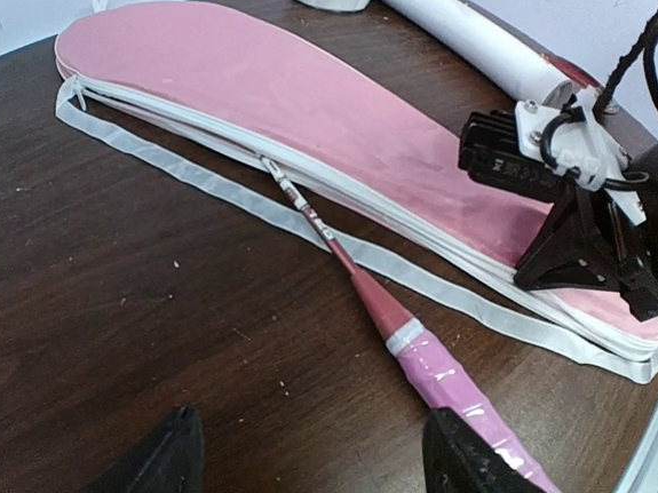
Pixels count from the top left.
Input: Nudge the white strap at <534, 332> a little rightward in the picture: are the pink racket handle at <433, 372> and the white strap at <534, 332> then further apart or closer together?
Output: further apart
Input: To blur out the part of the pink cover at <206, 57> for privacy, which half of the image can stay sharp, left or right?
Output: right
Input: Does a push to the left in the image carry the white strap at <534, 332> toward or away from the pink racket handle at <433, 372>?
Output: toward
